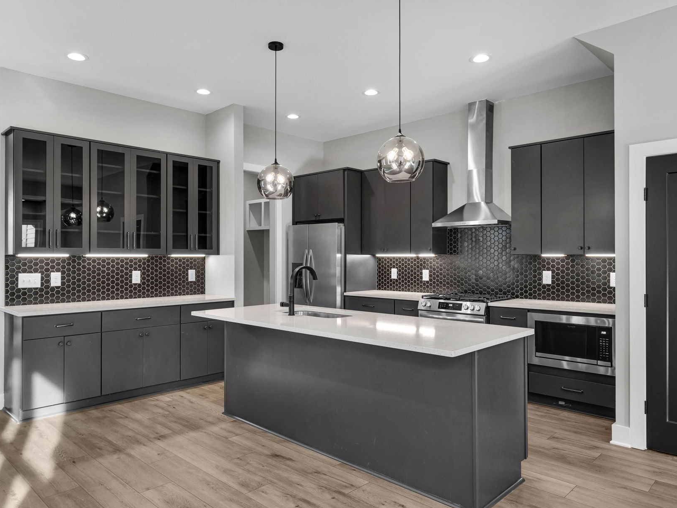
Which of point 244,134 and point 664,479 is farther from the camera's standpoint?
point 244,134

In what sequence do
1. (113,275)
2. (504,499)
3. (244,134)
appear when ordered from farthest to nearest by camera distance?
(244,134), (113,275), (504,499)

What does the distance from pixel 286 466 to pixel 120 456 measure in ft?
3.74

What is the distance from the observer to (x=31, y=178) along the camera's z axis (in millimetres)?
4151

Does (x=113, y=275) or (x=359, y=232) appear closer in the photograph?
(x=113, y=275)

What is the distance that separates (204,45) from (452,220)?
2.92 metres

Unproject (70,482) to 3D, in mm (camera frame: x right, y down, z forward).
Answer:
(-1578, 1341, 2784)

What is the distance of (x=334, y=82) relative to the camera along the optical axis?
462 cm

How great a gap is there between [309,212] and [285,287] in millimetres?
1032

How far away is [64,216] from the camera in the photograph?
14.1 feet

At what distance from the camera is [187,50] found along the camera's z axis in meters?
3.91

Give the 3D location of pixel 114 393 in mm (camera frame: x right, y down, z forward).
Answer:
(-2047, 1273, 4337)

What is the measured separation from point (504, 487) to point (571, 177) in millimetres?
2875

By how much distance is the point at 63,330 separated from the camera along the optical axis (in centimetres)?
401

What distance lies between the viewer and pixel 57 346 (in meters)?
3.98

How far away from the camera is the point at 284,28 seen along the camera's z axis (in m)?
3.54

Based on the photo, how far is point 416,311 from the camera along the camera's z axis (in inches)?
201

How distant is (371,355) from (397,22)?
2.36 meters

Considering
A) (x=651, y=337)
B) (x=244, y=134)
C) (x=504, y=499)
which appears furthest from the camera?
(x=244, y=134)

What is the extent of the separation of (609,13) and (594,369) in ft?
8.82

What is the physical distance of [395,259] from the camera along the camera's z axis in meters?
6.09

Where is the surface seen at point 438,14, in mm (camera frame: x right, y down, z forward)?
(698, -1665, 3334)
